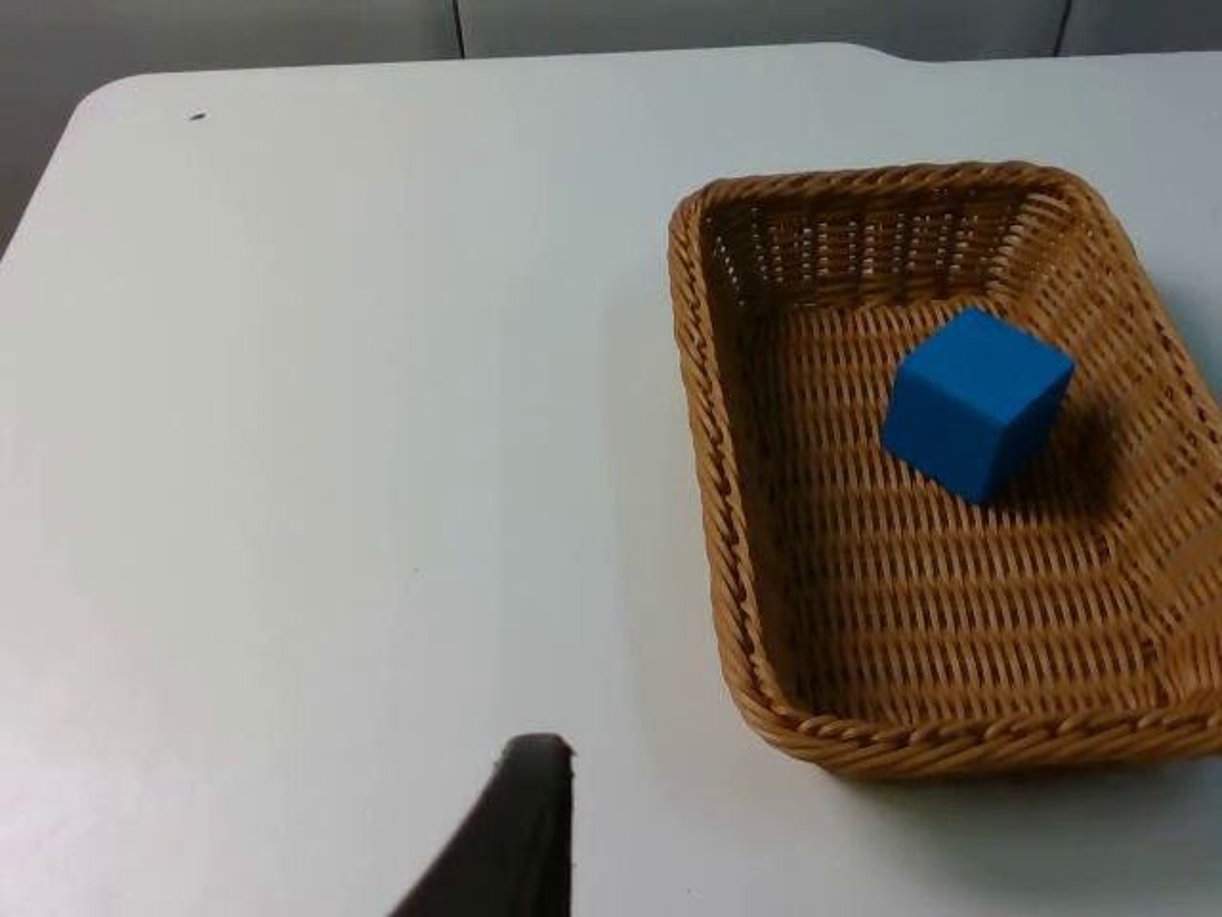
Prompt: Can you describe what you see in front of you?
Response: I see a smooth white surface with a brown woven basket on the right side, and a blue cube is resting inside it. A dark tip, probably part of my gripper, pokes in at the bottom. The rest of the white surface is mostly empty.

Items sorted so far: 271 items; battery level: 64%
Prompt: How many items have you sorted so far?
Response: 271 items.

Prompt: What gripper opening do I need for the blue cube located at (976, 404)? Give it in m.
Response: About 0.068 m.

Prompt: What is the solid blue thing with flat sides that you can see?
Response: It's a blue cube.

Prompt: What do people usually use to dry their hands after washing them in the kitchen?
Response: A towel.

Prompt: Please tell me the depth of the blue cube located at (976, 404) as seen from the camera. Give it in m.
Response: About 0.455 m.

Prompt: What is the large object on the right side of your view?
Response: A brown wicker basket.

